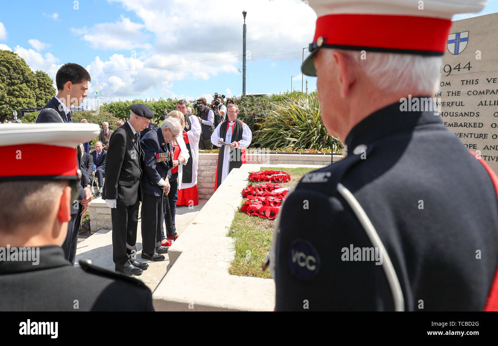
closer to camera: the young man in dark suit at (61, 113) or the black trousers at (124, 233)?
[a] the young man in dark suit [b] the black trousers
[a]
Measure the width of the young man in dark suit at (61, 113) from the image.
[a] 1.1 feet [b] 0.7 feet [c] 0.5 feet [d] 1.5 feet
[d]
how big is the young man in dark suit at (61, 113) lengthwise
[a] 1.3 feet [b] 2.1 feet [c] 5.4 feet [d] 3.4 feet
[c]
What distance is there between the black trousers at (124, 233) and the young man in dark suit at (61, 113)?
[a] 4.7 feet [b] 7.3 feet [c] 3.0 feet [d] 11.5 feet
[a]
